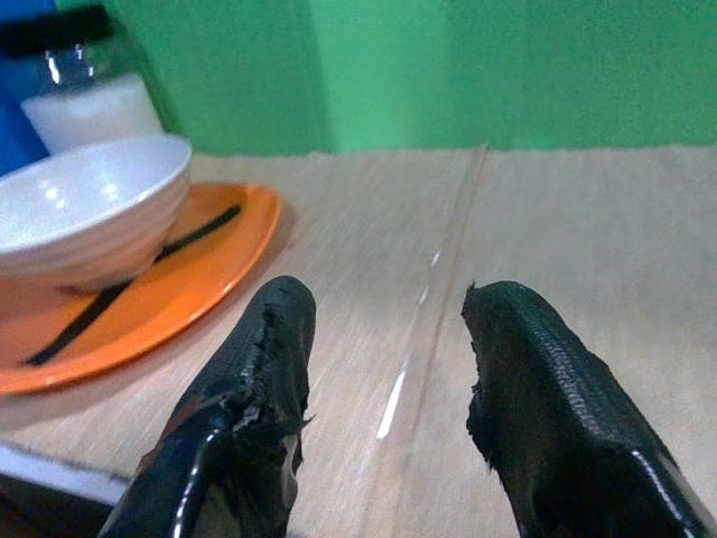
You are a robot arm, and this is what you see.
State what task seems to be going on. Unclear; possibly handling tableware
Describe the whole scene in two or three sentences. Two dark, worn gripper fingers are held open above a light wood-look tabletop with a seam running along it. On the left, a white bowl sits on an orange plate marked by a thin black strip or stick, with a clear container with a dark top and white lower part behind it. The background is a green surface, with something blue at the left edge.
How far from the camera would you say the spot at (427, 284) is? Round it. 11 inches
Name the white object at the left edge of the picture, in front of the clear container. A bowl
